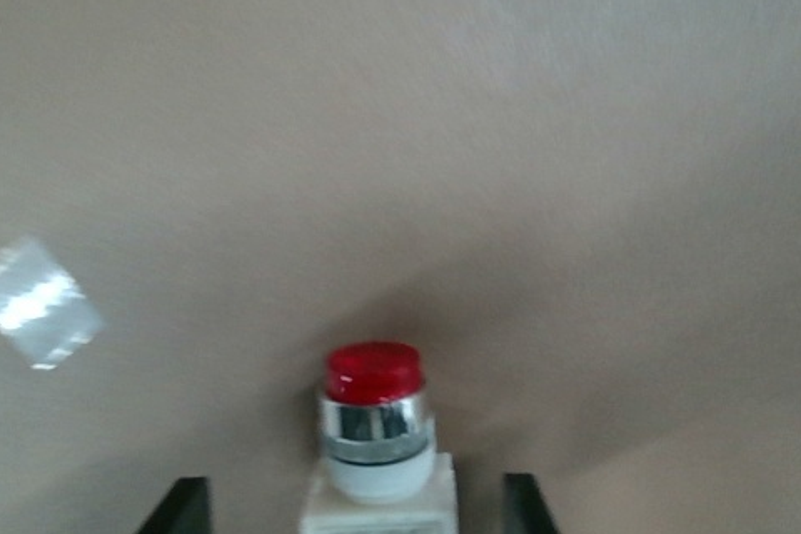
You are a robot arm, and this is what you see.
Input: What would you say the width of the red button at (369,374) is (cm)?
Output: It measures about 2.2 centimetres.
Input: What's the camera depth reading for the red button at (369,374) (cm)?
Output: Looks like 15.2 centimetres.
